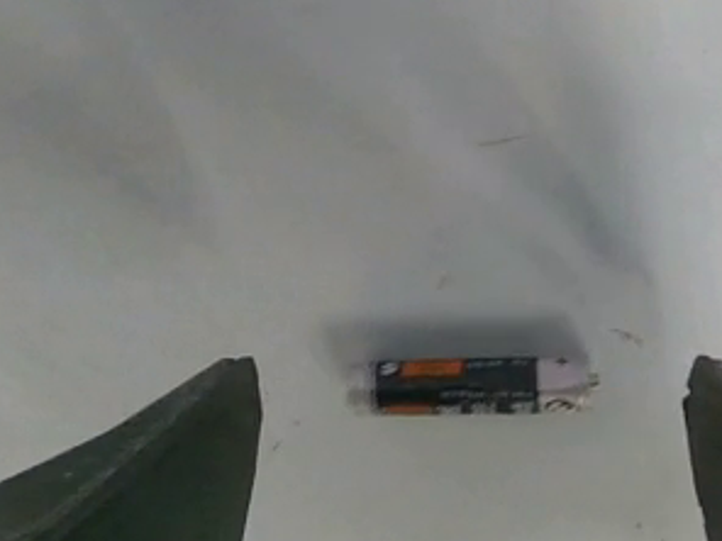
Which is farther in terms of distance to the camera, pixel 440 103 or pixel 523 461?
pixel 523 461

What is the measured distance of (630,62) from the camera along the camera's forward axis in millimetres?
142

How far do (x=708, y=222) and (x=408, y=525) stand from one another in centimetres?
8.1

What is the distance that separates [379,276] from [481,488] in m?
0.046

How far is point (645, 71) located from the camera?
142 mm

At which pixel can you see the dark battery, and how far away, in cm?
[481,386], 16.1 cm

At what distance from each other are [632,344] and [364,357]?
0.155 feet

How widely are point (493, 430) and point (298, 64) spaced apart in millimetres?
73

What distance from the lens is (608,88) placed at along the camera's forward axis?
0.144 meters

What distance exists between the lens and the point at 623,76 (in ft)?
0.470

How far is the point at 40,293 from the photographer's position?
0.179 m

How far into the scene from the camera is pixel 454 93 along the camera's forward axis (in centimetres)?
14.9

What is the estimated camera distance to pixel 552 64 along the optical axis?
0.145 m

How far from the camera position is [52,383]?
0.610 feet

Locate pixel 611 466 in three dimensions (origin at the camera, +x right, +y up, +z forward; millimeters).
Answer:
(46, -36, 171)

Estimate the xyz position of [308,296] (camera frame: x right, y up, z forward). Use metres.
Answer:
(-0.009, -0.004, 0.169)

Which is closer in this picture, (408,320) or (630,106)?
(630,106)

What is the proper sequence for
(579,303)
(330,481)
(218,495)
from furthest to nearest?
(330,481)
(579,303)
(218,495)
